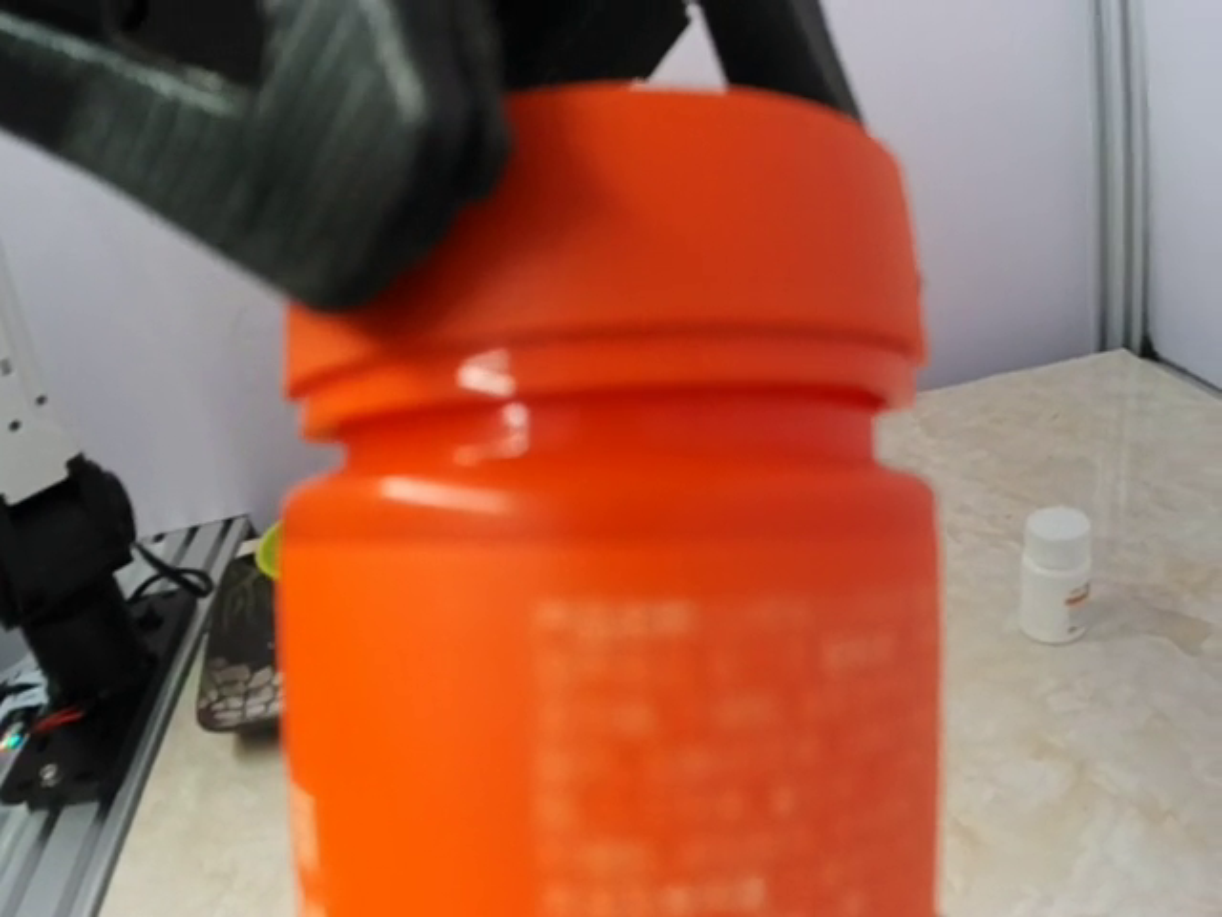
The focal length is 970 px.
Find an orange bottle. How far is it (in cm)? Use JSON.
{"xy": [608, 591], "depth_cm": 5.4}
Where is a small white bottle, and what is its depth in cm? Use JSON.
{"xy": [1054, 591], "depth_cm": 41.9}
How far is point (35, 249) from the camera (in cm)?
64.1
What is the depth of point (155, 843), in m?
0.412
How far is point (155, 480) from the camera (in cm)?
73.1
